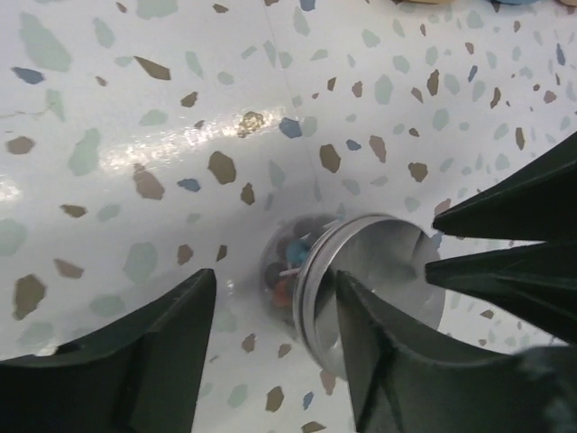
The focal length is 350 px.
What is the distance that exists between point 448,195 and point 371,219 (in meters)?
0.143

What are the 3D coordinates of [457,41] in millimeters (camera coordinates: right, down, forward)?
(129, -140, 275)

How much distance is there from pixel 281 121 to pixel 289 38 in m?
0.051

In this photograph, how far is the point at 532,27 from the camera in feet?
1.034

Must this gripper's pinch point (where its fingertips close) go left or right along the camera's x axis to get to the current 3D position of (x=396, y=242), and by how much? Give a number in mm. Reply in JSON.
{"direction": "right", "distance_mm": 57}

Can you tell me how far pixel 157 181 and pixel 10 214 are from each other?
64 mm

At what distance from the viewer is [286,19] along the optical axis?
21.0 centimetres

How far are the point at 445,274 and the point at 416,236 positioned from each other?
2.6 cm

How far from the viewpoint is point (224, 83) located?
0.641ft

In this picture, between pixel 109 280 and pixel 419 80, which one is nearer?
pixel 109 280

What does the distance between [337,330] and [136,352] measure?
10.1 centimetres

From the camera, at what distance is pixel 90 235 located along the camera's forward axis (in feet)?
0.557

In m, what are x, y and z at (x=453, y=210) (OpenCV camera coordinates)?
(0.076, -0.004, 0.168)

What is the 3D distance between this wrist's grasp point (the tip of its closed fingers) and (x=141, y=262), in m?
0.078

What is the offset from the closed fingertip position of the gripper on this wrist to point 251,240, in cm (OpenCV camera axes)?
(-1.7, -1.2, 5.8)

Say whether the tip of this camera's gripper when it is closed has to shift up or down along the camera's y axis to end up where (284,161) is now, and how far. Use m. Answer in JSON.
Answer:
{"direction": "up", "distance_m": 0.059}

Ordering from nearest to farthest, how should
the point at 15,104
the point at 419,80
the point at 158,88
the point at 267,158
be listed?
the point at 15,104
the point at 158,88
the point at 267,158
the point at 419,80

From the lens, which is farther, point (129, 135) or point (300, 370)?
point (300, 370)

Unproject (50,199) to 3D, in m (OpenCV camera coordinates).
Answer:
(-0.113, -0.009, 0.162)

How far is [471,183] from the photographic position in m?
0.289

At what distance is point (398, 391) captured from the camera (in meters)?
0.065

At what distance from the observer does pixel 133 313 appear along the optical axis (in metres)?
0.095

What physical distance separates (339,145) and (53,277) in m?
0.175

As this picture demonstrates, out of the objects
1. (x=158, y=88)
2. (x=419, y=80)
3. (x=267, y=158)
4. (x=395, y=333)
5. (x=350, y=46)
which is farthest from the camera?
(x=419, y=80)

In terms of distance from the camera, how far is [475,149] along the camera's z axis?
28.9 centimetres

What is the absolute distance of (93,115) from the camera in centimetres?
16.8

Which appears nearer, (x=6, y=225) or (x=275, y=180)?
(x=6, y=225)
